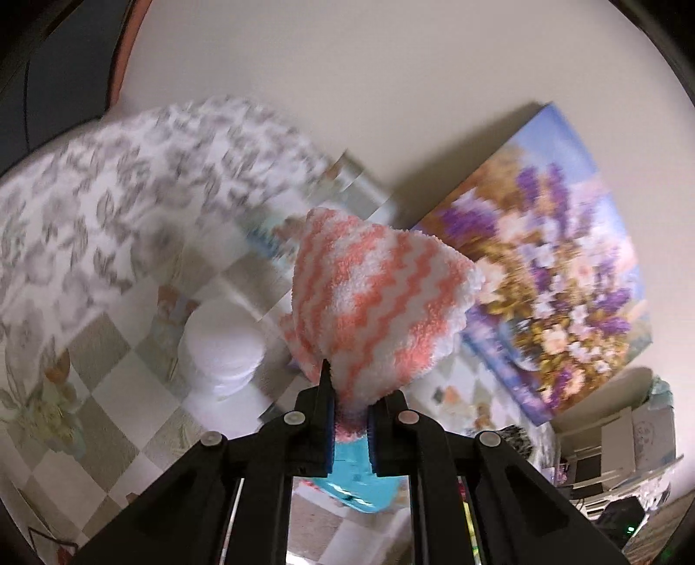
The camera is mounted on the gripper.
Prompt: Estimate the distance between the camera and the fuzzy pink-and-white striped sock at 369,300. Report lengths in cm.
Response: 10.3 centimetres

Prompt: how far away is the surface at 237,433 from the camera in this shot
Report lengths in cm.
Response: 20.4 centimetres

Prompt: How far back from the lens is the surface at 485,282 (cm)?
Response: 40.5 centimetres

